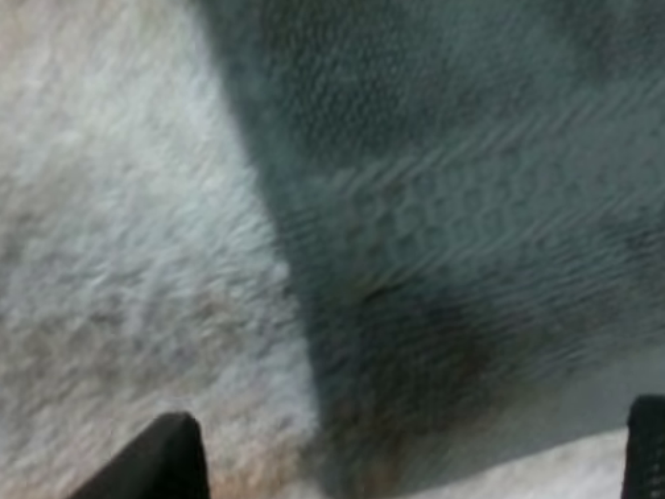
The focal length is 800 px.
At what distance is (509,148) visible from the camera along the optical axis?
161 millimetres

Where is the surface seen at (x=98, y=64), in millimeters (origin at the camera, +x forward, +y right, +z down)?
(135, -38, -30)

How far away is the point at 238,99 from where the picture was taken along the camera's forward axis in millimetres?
143

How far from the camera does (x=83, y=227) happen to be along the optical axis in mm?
138

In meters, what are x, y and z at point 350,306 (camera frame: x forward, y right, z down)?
(0.155, 0.003, 0.011)

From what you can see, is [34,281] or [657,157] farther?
[657,157]

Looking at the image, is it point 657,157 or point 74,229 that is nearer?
point 74,229

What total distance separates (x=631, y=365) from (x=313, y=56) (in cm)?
9.9

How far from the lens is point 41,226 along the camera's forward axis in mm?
136

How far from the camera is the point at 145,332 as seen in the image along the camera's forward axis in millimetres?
143

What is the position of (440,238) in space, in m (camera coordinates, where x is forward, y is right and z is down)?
(0.159, 0.021, -0.002)

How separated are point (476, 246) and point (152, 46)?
0.07 m

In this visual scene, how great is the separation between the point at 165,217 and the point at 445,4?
6.6cm

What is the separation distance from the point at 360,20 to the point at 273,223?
0.134ft

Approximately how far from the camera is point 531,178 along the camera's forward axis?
0.16 meters

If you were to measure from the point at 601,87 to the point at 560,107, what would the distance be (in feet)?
0.04

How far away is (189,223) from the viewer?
0.14 m

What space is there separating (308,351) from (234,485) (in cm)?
2.8

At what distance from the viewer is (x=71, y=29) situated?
0.437 feet

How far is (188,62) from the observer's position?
139 mm
